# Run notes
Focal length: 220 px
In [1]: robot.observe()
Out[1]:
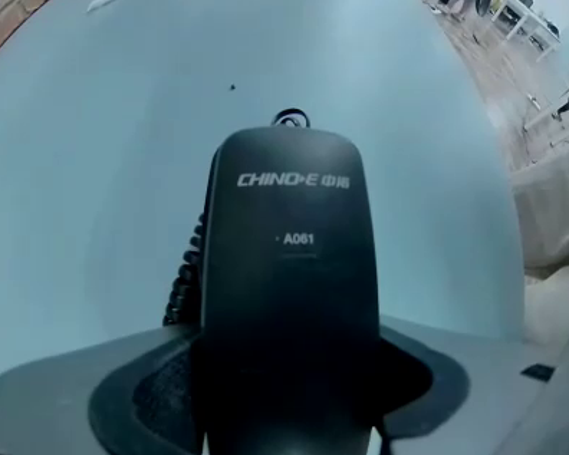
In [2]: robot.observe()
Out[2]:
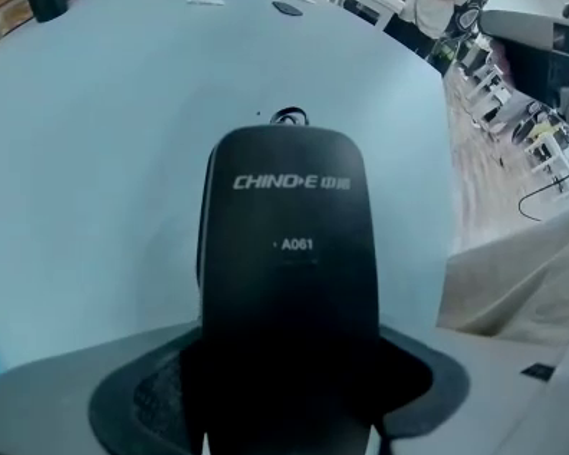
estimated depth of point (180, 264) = 13 centimeters.
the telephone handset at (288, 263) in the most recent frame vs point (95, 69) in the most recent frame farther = Point (95, 69) in the most recent frame.
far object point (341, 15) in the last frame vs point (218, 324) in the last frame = Point (341, 15) in the last frame.
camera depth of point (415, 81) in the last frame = 35 centimeters.
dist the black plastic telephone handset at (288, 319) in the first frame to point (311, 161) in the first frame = 6 centimeters.
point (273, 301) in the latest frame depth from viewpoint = 8 centimeters.
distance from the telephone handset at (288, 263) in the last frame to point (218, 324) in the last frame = 4 centimeters.
